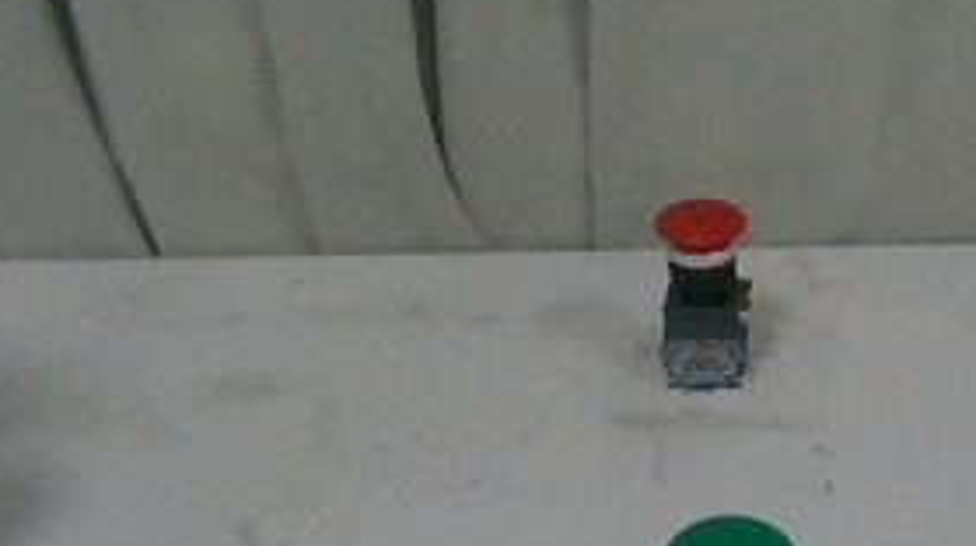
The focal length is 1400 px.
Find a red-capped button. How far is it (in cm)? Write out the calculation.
Pixel: (690, 225)
Opposite edges: (655, 225), (746, 225)
Size in the image = 746 - 655 = 91 px
Actual size ≈ 3.7 cm
Depth = focal length · actual size / size in the image = 1400 · 3.7 / 91 = 56.9 cm
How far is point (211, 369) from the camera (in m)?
0.623
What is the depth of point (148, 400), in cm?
60.2
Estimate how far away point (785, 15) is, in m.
0.618
